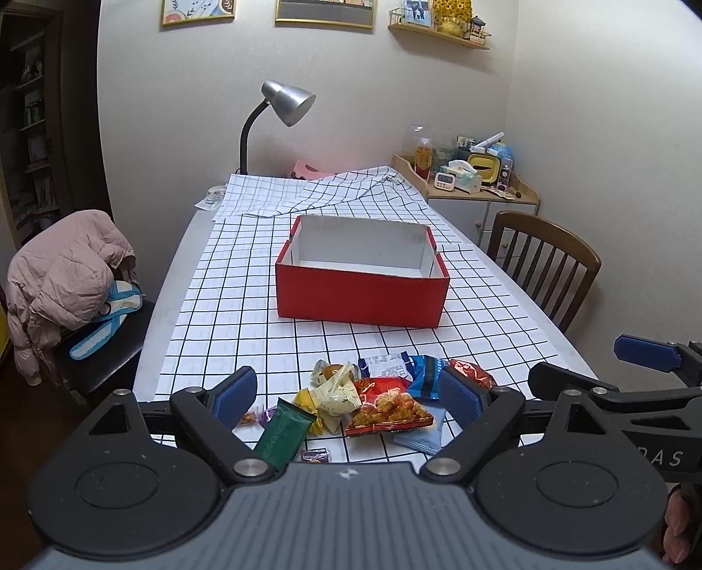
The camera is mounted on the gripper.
### Camera distance of pixel (190, 421)?
about 75 millimeters

### Out of pixel (144, 393) and pixel (89, 171), which is closer in?
pixel (144, 393)

### Is pixel (458, 94) at less than 2000 millimeters from the camera? Yes or no?
yes

### Judging from the image, how far is pixel (458, 94) from pixel (89, 171)?
about 1918 millimeters

### Estimate the camera's range to pixel (625, 307).
about 896 millimeters

